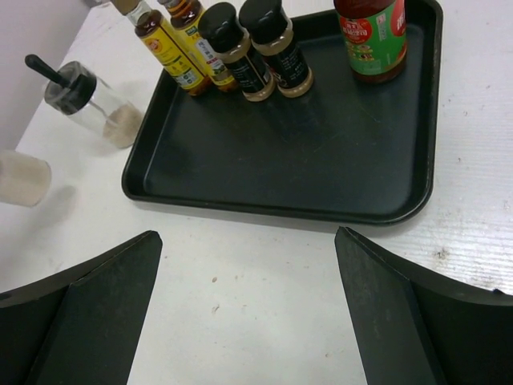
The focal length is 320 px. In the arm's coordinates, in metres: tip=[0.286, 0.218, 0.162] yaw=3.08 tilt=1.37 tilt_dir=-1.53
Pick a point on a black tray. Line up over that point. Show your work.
Black tray: pixel (342, 152)
Going straight down, the gripper lands at: (326, 287)
Error right in the image ≈ 0.031 m
Error up in the image ≈ 0.122 m
Image right, in the arm's axes = (cos(yaw), sin(yaw)) = (cos(3.08), sin(3.08)) = (-0.998, 0.062)
Image up, in the arm's axes = (-sin(yaw), cos(yaw)) = (-0.062, -0.998)
Move = error right · image right + error up · image up = 0.031 · (-0.998, 0.062) + 0.122 · (-0.062, -0.998) = (-0.039, -0.120) m
Target = tip + move = (0.286, 0.218) + (-0.039, -0.120) = (0.247, 0.098) m
Distance to move = √((-0.039)² + (-0.120)²) = 0.126 m
Lined up already (within 0.02 m)? 0.126 ≥ 0.02, so no
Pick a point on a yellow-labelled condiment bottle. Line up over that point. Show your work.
Yellow-labelled condiment bottle: pixel (154, 30)
Going straight down, the gripper lands at: (326, 287)
Error right in the image ≈ -0.128 m
Error up in the image ≈ 0.263 m
Image right, in the arm's axes = (cos(yaw), sin(yaw)) = (cos(3.08), sin(3.08)) = (-0.998, 0.062)
Image up, in the arm's axes = (-sin(yaw), cos(yaw)) = (-0.062, -0.998)
Move = error right · image right + error up · image up = -0.128 · (-0.998, 0.062) + 0.263 · (-0.062, -0.998) = (0.111, -0.270) m
Target = tip + move = (0.286, 0.218) + (0.111, -0.270) = (0.397, -0.052) m
Distance to move = √(0.111² + (-0.270)²) = 0.292 m
Lined up already (within 0.02 m)? 0.292 ≥ 0.02, so no
